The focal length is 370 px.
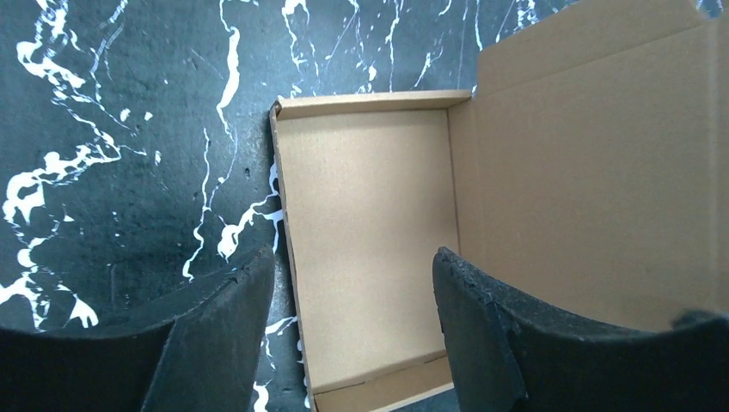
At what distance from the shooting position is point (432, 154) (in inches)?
10.83

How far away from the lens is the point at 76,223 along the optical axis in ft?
0.665

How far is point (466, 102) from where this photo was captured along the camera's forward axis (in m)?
0.255

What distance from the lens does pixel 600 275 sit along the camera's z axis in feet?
0.598

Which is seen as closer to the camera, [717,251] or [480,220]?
[717,251]

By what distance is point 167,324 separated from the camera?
7.1 centimetres

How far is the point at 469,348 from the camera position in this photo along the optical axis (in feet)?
0.337

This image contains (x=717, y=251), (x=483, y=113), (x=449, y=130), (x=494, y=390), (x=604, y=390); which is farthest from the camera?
(x=449, y=130)

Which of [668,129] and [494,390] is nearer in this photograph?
[494,390]

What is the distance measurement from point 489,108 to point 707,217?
12.7 cm

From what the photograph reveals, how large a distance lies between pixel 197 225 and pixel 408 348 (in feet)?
0.574

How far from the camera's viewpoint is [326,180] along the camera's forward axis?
24.9 centimetres

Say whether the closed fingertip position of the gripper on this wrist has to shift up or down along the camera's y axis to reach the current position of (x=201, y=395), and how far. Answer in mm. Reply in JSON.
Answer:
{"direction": "down", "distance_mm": 24}

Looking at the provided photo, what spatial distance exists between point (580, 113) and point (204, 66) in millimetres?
207

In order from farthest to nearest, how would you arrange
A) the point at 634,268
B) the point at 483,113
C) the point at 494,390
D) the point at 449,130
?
the point at 449,130
the point at 483,113
the point at 634,268
the point at 494,390

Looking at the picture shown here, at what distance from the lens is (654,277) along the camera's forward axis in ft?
0.522

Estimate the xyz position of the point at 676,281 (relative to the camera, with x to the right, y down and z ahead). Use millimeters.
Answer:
(132, 30, 152)

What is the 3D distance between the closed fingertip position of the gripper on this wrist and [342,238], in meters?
0.106

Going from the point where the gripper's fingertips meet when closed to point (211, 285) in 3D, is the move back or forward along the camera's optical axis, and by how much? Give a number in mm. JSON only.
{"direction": "back", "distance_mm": 50}

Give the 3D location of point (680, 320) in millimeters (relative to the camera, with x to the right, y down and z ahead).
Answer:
(134, 46, 153)

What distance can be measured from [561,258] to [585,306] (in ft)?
0.088

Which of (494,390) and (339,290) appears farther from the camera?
(339,290)

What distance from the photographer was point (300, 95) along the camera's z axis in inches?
9.45

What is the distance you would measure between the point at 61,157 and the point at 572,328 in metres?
0.244

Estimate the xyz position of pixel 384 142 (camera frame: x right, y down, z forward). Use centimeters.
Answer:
(1.9, -4.7, 26.2)

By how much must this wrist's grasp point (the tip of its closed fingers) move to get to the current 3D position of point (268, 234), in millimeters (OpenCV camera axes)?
(-55, -1, 90)

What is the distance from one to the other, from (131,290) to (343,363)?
14.4 centimetres
